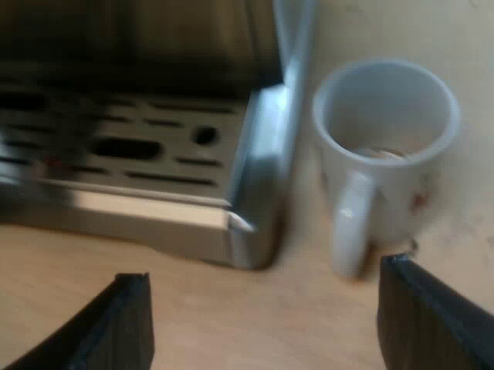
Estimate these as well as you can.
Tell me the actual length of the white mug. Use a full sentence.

The estimate for the length of the white mug is 4.9 in.

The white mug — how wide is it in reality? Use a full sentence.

The physical width of the white mug comes out to 2.7 in.

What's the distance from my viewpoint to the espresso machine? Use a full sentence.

Measured from the camera, the espresso machine is 14.4 in away.

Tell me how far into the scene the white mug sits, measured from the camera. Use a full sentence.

The range from the camera to the white mug is 13.3 in.

